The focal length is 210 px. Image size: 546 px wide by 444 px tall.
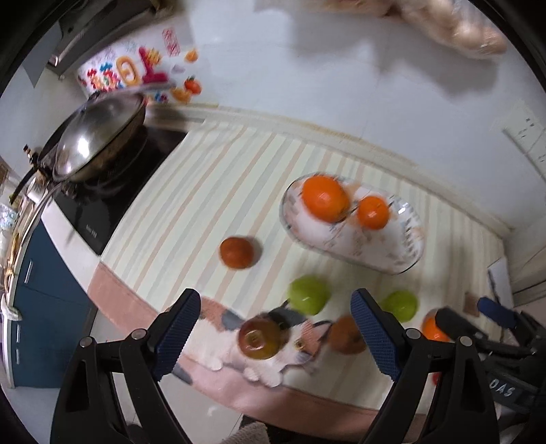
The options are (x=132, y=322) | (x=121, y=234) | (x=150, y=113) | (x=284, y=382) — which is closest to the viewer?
(x=284, y=382)

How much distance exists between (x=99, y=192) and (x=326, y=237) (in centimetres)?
59.9

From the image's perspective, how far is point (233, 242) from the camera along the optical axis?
0.312m

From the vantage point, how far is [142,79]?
42.4 centimetres

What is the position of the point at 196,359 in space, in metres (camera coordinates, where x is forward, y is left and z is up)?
(0.278, 0.127, -0.208)

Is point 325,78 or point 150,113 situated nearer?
point 325,78

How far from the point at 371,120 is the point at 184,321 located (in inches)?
17.11

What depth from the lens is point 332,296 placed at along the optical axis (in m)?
0.315

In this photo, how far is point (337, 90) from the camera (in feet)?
1.040

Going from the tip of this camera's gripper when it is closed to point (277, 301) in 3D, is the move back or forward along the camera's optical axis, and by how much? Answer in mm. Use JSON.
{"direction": "forward", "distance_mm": 187}

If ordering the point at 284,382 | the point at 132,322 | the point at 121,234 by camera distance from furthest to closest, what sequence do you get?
the point at 121,234 > the point at 132,322 > the point at 284,382

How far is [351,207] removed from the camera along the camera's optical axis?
0.372 meters

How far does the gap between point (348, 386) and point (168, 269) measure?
0.369 metres

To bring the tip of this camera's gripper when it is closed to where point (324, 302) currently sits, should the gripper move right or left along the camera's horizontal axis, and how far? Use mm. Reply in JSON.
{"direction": "right", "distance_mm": 71}

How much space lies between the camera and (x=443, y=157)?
0.311 metres

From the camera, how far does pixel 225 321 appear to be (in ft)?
1.003

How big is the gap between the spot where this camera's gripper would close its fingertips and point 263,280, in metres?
0.207

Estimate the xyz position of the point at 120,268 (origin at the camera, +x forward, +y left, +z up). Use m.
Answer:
(0.345, 0.320, -0.078)

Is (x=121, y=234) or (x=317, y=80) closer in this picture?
(x=317, y=80)

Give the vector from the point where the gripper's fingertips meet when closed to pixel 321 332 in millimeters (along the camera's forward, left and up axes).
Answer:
(163, -73, -122)

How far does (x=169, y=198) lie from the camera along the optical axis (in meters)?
0.407

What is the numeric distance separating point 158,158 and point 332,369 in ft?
1.945

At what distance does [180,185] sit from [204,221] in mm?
119

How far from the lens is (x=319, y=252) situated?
13.70 inches

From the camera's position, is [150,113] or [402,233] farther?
[150,113]

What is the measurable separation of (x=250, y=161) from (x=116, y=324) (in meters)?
0.450

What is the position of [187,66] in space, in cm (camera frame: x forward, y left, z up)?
(36.2, 21.2, 40.5)
